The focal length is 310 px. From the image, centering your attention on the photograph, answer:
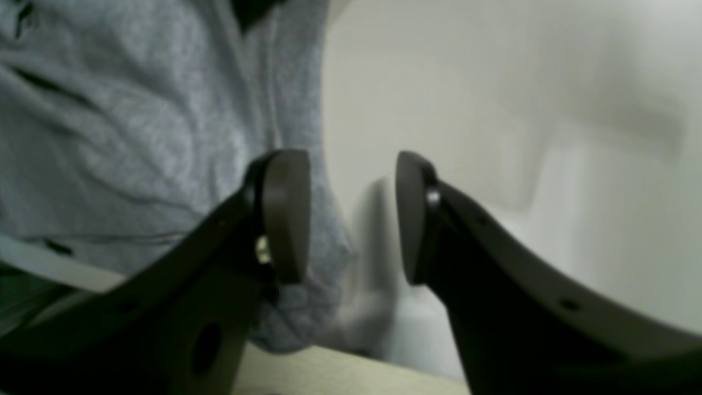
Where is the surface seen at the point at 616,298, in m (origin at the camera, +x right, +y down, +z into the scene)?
(0.109, 0.042, 0.126)

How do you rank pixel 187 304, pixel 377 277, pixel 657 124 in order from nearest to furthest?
1. pixel 187 304
2. pixel 657 124
3. pixel 377 277

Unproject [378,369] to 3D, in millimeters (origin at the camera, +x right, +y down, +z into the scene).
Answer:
(15, 97, 174)

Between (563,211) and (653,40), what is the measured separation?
65 millimetres

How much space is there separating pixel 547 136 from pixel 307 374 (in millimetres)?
183

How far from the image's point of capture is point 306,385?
193 millimetres

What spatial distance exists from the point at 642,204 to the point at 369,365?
0.487 feet

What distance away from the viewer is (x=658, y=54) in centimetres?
10.4

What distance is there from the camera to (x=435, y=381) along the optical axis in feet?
0.540

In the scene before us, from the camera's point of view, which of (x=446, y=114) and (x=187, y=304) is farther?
(x=446, y=114)

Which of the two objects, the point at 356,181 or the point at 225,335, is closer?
the point at 225,335

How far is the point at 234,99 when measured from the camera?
155 mm

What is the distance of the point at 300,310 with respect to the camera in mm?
174

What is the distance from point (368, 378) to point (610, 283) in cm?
12.9

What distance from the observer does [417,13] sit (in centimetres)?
12.3

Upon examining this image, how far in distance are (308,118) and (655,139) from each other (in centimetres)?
13.5

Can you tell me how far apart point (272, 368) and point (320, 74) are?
0.582 feet

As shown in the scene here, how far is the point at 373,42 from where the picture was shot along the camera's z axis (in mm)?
130

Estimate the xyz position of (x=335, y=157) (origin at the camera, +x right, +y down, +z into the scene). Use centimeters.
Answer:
(-0.7, -1.9, 14.7)

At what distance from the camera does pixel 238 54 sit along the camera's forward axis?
0.484 feet

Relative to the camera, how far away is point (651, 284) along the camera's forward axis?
4.77 inches

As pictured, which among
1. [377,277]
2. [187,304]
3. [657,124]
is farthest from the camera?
[377,277]

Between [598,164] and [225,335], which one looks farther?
[598,164]
